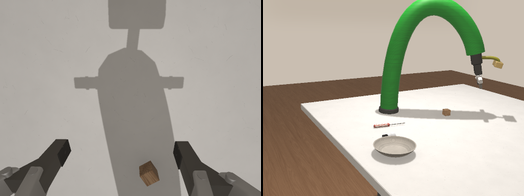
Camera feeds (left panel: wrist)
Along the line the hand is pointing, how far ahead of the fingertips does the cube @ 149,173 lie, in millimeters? For the fingertips to be even with the cube @ 149,173, the arm must advance 77 mm.
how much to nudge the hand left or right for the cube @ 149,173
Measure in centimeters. Taken left-right from the claw, the cube @ 149,173 is located 3.7 cm right.
